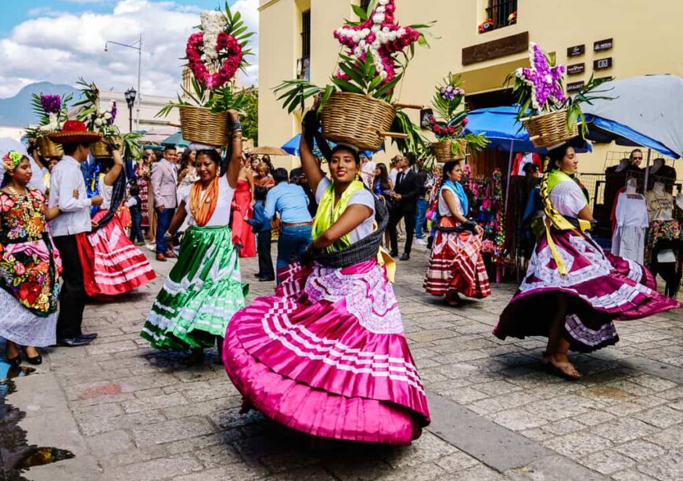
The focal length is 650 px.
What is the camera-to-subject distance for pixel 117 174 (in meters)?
6.87

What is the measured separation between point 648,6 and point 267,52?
16656mm

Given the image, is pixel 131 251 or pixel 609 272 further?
pixel 131 251

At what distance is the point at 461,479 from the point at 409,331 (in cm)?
341

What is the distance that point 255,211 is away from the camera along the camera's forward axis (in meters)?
10.6

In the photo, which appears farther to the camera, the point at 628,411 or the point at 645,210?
the point at 645,210

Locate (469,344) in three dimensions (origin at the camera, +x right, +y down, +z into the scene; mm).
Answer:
(1267, 1022, 6436)

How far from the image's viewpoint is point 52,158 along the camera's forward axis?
7869mm

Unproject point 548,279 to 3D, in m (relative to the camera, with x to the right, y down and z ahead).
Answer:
(1.68, 0.31, 5.24)

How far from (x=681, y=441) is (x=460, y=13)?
494 inches

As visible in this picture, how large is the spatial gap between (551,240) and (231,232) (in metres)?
2.69

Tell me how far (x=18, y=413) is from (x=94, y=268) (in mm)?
3770

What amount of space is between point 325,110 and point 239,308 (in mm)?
2234

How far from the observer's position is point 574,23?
11833 mm

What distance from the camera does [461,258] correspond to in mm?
8045

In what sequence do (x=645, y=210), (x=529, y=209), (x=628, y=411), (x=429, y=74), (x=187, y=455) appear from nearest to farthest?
(x=187, y=455) → (x=628, y=411) → (x=529, y=209) → (x=645, y=210) → (x=429, y=74)

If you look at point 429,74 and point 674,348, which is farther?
point 429,74

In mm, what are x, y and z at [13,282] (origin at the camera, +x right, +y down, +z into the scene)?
(-2646, 336, 5391)

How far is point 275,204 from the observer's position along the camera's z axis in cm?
847

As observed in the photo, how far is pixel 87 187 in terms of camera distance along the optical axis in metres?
7.68

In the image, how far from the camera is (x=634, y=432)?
4.22 metres

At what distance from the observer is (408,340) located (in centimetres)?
657

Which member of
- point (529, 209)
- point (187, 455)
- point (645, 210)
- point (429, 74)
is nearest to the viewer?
point (187, 455)
